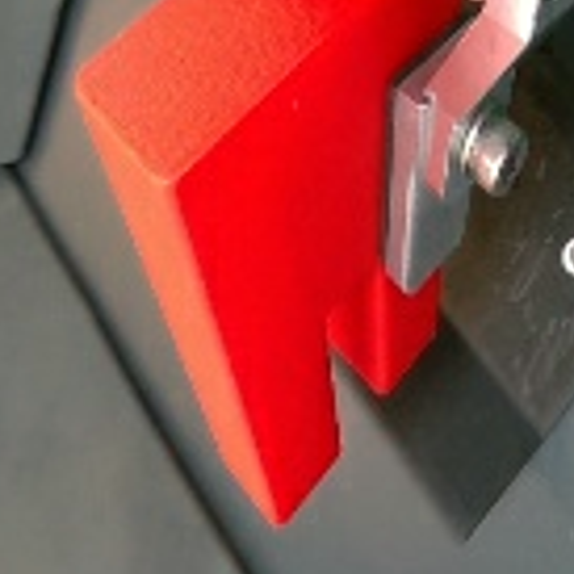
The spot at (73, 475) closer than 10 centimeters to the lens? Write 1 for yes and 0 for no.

0

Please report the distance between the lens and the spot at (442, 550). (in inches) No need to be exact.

10 inches.

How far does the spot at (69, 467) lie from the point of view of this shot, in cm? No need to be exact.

34 centimeters.

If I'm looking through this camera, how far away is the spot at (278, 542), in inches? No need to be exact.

12 inches.

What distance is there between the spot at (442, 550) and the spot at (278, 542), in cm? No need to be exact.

9 centimeters.

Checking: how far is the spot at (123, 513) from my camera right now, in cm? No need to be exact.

33 centimeters.

